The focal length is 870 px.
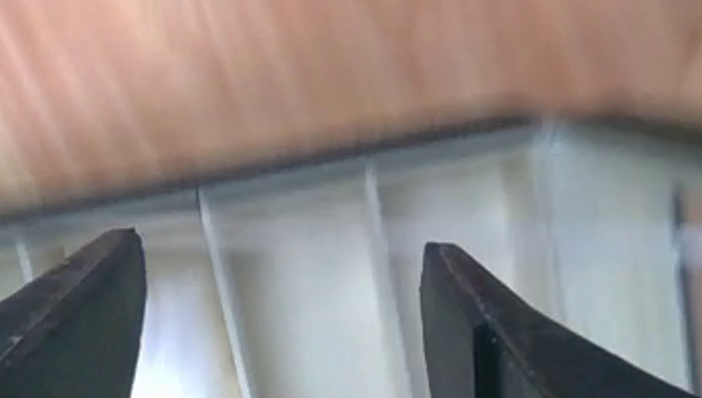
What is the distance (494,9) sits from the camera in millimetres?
338

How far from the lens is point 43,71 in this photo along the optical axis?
322 mm

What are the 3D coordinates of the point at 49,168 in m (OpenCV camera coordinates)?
(-0.117, -0.012, 0.331)

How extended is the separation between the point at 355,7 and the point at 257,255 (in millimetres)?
104

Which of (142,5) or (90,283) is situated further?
(142,5)

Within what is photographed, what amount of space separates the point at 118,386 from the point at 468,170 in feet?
0.765

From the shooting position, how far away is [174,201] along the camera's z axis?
292 millimetres

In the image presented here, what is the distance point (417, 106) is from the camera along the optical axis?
0.343 m

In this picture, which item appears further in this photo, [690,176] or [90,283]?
[690,176]

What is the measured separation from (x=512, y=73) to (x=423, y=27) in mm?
41

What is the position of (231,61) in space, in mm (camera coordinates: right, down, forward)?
(-46, -53, 330)

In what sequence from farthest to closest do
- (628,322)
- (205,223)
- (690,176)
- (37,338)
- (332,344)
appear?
(332,344), (628,322), (205,223), (690,176), (37,338)

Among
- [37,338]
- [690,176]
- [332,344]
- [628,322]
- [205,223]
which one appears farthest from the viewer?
[332,344]

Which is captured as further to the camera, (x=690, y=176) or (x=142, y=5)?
(x=142, y=5)

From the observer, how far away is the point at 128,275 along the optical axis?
0.140 meters

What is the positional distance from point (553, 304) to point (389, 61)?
0.110m

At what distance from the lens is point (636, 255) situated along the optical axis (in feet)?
1.028

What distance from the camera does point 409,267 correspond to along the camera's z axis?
34.9cm

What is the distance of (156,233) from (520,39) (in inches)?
6.26

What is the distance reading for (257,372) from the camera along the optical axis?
354 mm

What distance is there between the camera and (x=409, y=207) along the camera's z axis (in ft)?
1.141

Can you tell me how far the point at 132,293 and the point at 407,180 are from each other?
0.694 ft

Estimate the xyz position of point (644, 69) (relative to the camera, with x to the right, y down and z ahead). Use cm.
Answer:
(11.8, -5.2, 35.1)
